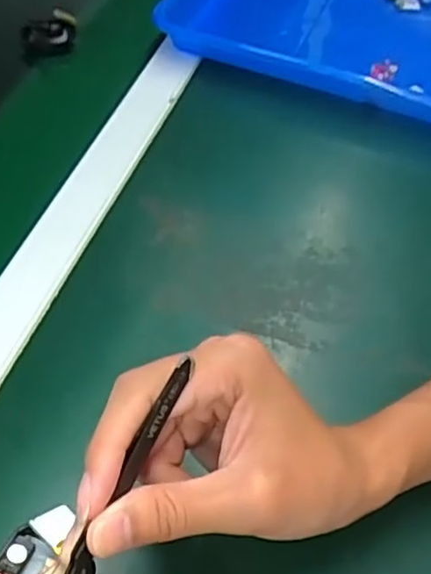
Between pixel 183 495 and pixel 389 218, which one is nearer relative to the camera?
pixel 183 495

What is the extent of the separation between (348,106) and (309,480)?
16.86 inches

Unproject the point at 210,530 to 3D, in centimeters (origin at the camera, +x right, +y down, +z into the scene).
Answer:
(-0.2, 9.1, 23.0)

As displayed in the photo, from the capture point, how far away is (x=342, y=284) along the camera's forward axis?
0.45 meters

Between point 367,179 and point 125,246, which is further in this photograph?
point 367,179

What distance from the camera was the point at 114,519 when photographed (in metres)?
0.22

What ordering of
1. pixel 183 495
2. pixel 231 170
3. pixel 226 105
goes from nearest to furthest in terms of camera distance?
pixel 183 495, pixel 231 170, pixel 226 105

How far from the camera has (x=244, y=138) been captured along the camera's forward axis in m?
0.54

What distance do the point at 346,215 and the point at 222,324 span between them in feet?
0.49

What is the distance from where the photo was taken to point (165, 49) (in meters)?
0.60

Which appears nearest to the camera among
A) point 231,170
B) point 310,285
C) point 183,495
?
point 183,495

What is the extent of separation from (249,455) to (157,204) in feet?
0.89

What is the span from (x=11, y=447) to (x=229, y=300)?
169 millimetres

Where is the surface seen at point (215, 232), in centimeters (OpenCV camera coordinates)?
(-0.1, -3.6, 47.1)

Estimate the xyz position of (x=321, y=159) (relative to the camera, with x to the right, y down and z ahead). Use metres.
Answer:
(0.082, -0.096, 0.551)

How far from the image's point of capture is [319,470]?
0.818 feet

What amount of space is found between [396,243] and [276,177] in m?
0.10

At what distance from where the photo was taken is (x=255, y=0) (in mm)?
724

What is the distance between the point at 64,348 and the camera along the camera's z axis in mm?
388

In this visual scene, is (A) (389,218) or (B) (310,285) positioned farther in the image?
(A) (389,218)

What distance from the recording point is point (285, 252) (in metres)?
0.47

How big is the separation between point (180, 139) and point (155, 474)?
1.093 feet

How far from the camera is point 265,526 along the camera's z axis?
23.2 centimetres
